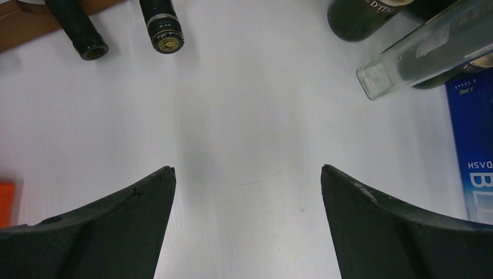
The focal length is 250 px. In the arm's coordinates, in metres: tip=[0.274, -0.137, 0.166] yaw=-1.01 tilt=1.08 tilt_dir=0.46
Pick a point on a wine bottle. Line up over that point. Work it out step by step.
Wine bottle: pixel (163, 25)
Where the gripper would land: (224, 180)
Offset right in the picture ≈ -0.061 m
Offset up in the picture ≈ 0.126 m
Picture right, in the arm's axes = (cos(yaw), sin(yaw)) = (cos(-1.01), sin(-1.01)) = (0.532, -0.847)
Picture up, in the arm's axes = (-sin(yaw), cos(yaw)) = (0.847, 0.532)
Move = offset right · picture right + offset up · picture up = -0.061 · (0.532, -0.847) + 0.126 · (0.847, 0.532) = (0.074, 0.119) m
Goal = tip + move = (0.274, -0.137) + (0.074, 0.119) = (0.348, -0.018) m
Length of the move = √(0.074² + 0.119²) = 0.140 m
Lined up before the move (within 0.02 m)? 0.140 ≥ 0.02, so no
